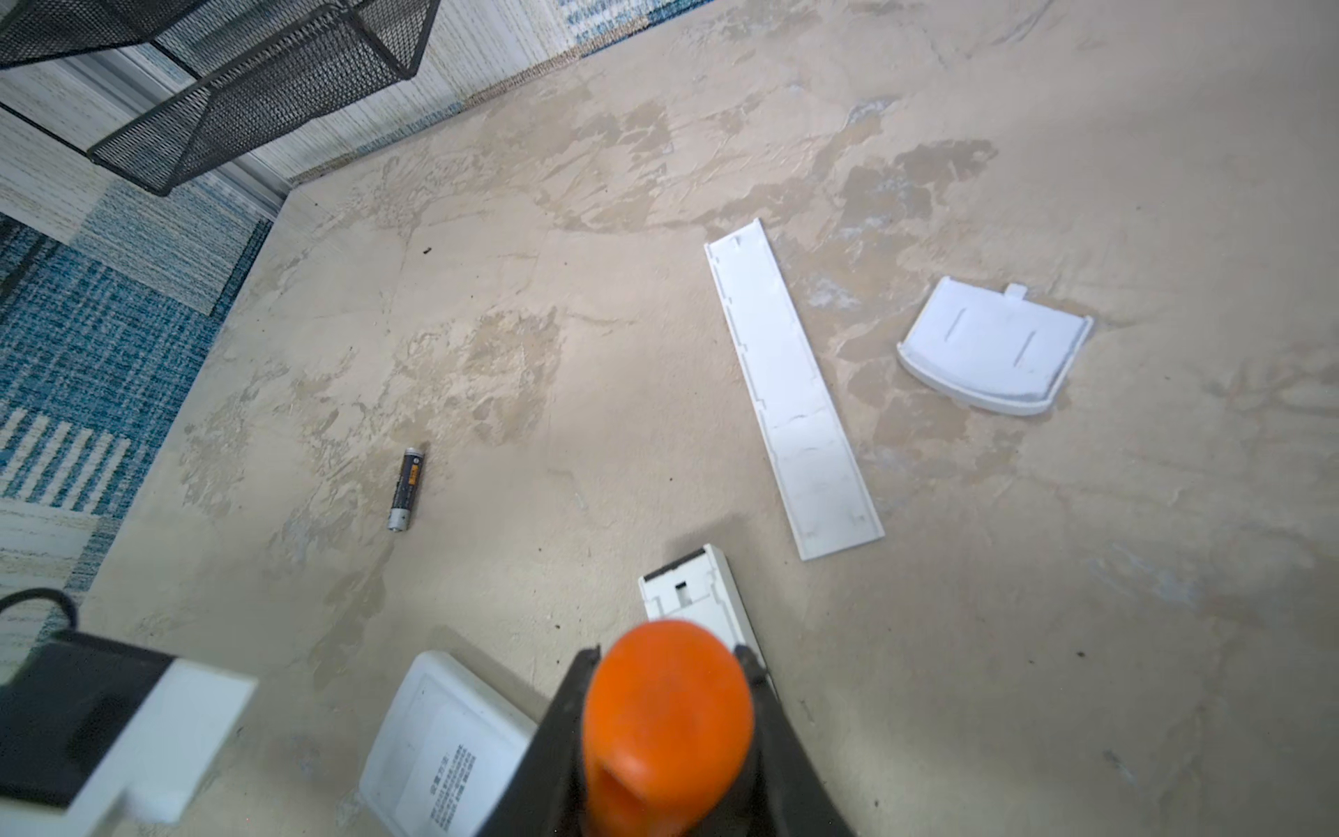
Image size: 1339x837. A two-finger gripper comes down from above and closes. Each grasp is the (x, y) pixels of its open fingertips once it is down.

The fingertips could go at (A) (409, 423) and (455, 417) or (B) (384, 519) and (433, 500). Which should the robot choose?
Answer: B

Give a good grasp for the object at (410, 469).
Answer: [[395, 553], [428, 434]]

